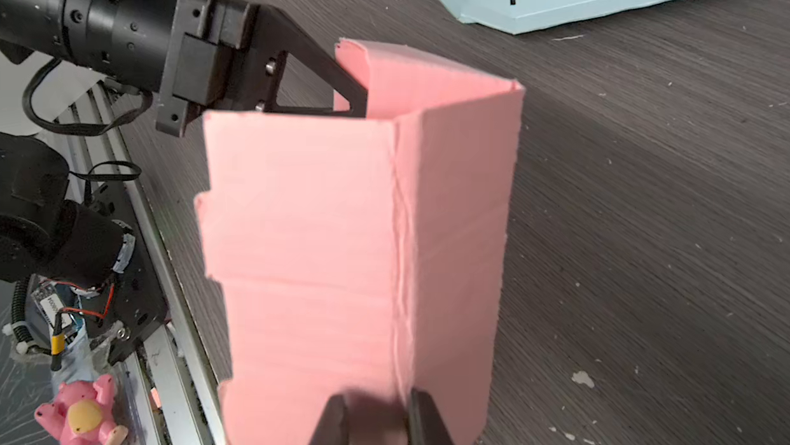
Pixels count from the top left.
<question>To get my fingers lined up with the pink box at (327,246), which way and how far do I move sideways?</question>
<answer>1.3 centimeters to the left.</answer>
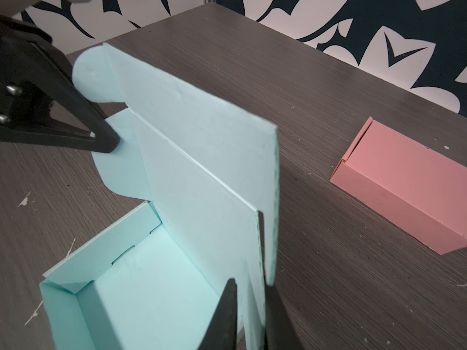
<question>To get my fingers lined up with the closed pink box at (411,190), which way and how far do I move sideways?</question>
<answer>18.4 centimeters to the right.</answer>
